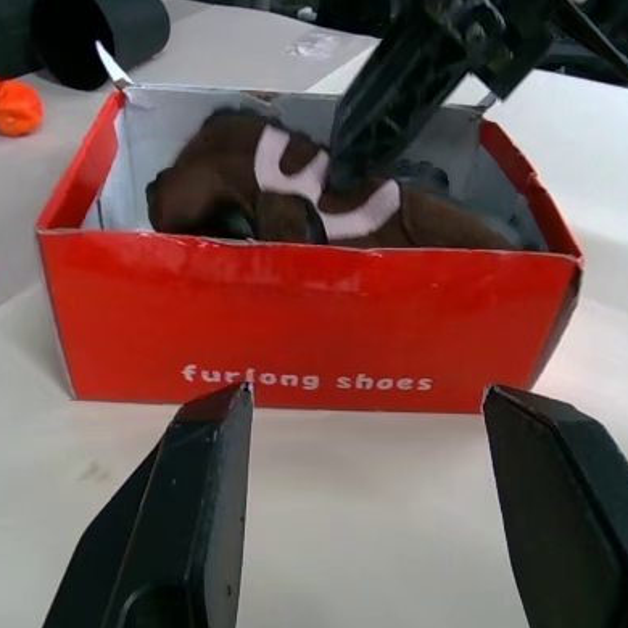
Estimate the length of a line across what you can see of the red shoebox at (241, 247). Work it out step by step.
Actual size: about 18.9 cm
Edges: (38, 240), (582, 259)
Apparent size = sqrt((582 - 38)^2 + (259 - 240)^2) = 544 px
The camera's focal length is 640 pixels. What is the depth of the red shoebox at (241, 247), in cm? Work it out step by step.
Distance from the camera = focal length * actual size / apparent size = 640 * 18.9 / 544 = 22.2 cm
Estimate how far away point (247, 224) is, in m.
0.262
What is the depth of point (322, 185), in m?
0.261
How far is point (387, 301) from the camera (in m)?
0.232
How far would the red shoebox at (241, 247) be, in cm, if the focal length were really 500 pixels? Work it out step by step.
Distance from the camera = focal length * actual size / apparent size = 500 * 18.9 / 544 = 17.4 cm
